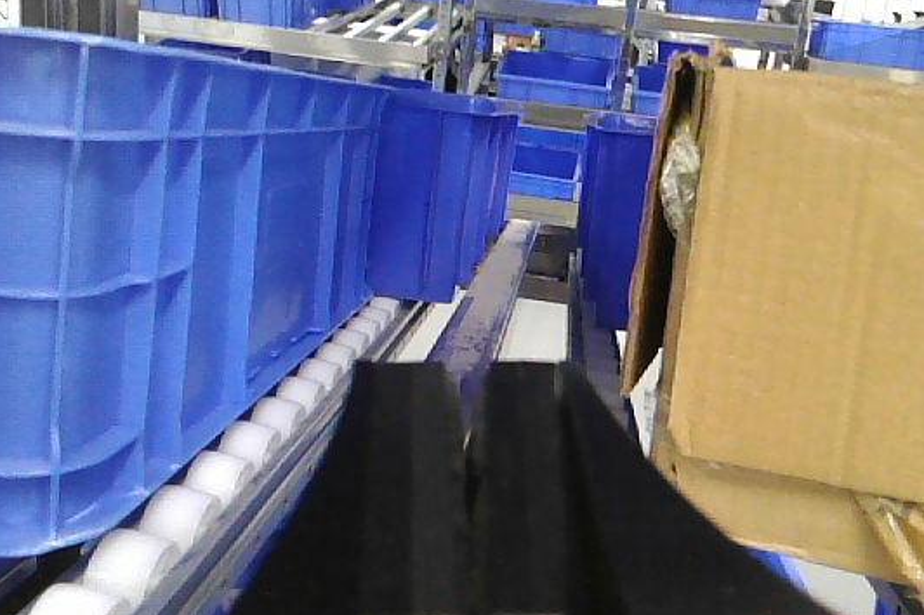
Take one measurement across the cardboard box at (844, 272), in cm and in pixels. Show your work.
True span ≈ 19.3 cm
Endpoints: (813, 560), (866, 80)
Apparent span = sqrt((866 - 813)^2 + (560 - 80)^2) = 483 px
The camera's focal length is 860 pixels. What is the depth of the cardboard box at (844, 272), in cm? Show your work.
Distance = focal length * true span / apparent span = 860 * 19.3 / 483 = 34.4 cm
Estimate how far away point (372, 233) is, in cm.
68.6
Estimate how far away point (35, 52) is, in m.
0.26
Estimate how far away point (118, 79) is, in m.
0.27
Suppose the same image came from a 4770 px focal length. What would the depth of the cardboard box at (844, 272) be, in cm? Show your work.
Distance = focal length * true span / apparent span = 4770 * 19.3 / 483 = 190.6 cm
